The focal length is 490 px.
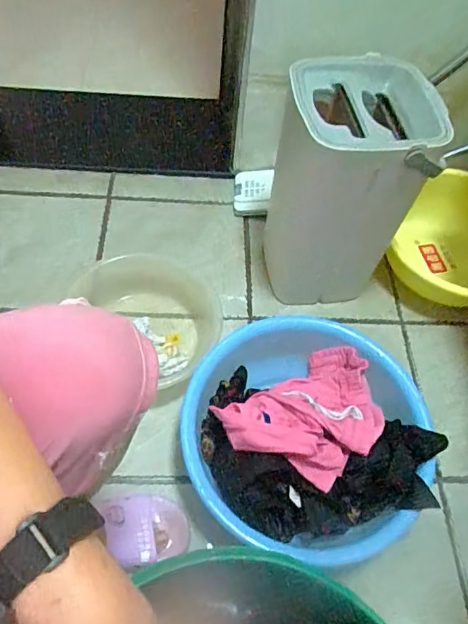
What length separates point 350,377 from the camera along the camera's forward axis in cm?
76.7

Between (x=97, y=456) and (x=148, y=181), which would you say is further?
(x=148, y=181)

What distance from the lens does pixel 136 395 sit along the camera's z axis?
33.3 cm

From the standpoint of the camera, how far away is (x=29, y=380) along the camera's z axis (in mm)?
324

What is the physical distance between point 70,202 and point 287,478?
0.72 metres

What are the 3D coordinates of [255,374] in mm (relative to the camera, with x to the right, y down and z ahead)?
(37, 106, 827)

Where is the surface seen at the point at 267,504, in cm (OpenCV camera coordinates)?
(4.6, 26.5, 67.3)

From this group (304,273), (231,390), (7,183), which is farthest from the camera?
(7,183)

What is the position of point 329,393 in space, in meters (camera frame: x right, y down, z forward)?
(0.152, 0.130, 0.778)

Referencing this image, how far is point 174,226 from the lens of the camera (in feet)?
3.44

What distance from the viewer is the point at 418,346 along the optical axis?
93.4 centimetres

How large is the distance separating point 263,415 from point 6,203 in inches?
27.78

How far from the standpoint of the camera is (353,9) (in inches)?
33.48

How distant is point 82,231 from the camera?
100.1 cm

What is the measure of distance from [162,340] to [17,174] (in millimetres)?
501

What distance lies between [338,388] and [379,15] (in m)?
0.65

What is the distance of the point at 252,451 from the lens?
0.67 m

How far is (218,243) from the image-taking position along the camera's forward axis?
102.5cm

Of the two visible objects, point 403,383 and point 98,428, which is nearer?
point 98,428

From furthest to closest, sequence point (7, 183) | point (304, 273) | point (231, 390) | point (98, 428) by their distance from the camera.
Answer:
point (7, 183) > point (304, 273) > point (231, 390) > point (98, 428)

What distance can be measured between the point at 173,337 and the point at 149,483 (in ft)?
0.85

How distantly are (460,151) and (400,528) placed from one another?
778 mm

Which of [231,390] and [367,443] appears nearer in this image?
[367,443]
